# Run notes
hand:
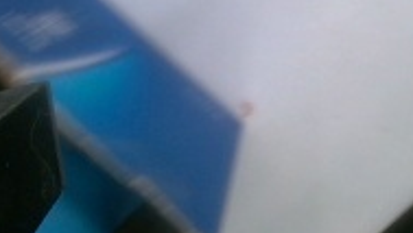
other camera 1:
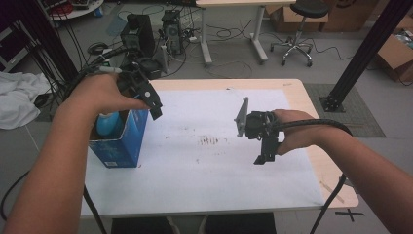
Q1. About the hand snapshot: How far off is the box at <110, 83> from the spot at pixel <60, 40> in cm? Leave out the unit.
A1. 3.3

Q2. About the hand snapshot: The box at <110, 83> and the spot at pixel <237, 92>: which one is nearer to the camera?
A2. box at <110, 83>

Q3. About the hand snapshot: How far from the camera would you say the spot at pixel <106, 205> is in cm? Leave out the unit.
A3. 23.0

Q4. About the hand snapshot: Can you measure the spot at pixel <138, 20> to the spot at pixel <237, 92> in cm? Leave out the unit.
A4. 8.8

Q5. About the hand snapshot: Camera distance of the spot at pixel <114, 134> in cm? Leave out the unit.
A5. 20.9

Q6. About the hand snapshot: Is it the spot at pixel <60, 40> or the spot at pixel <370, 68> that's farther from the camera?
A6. spot at pixel <370, 68>

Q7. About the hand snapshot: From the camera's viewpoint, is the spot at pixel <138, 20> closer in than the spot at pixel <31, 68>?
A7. No

